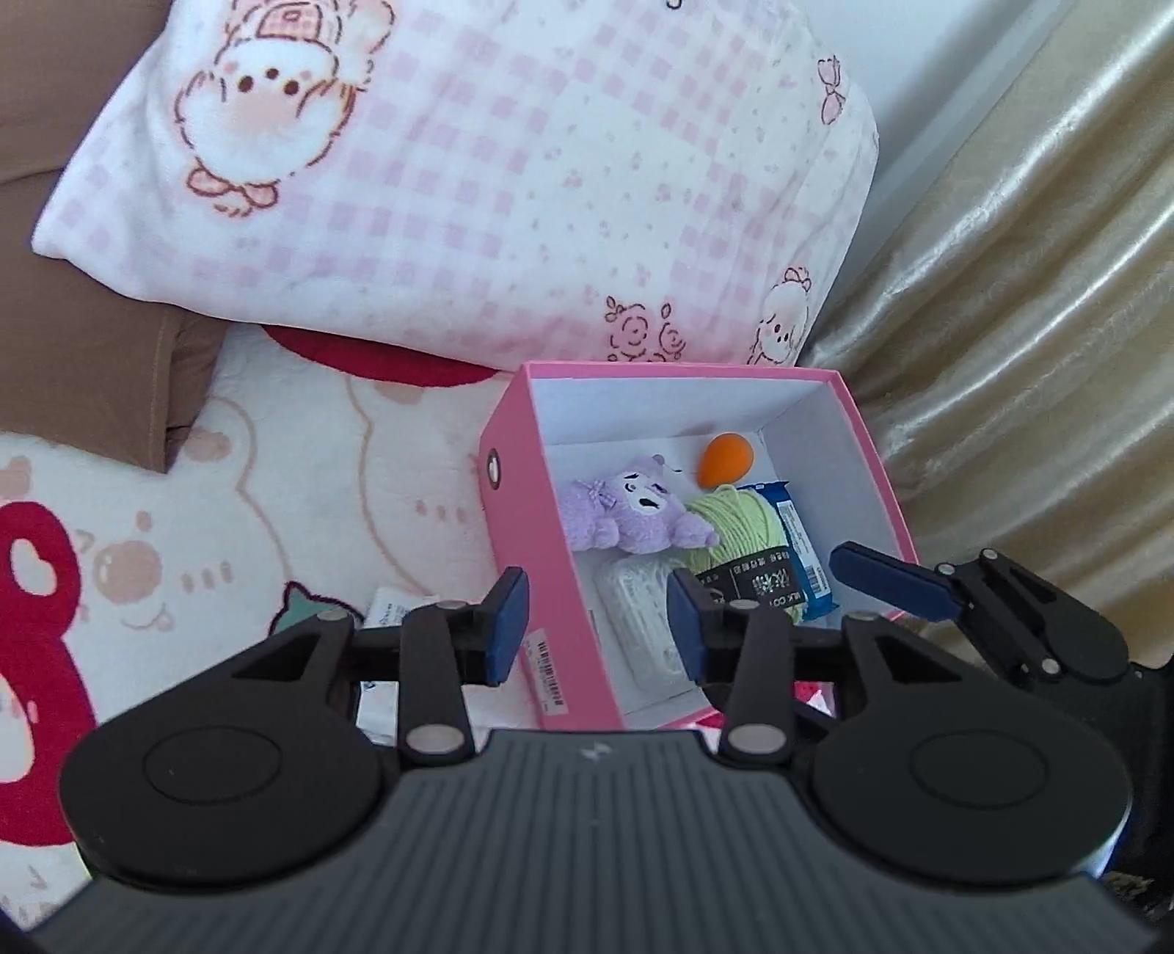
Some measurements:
Assuming the axes x right, y down, z forward, what is the location of the light green yarn skein in cm relative to the camera? Answer: 9.8, 4.8, 35.7
I need the 3D location of the small orange ball in the camera's coordinate frame (x right, y down, z forward). What is it in cm? Answer: 10.7, 0.5, 43.8
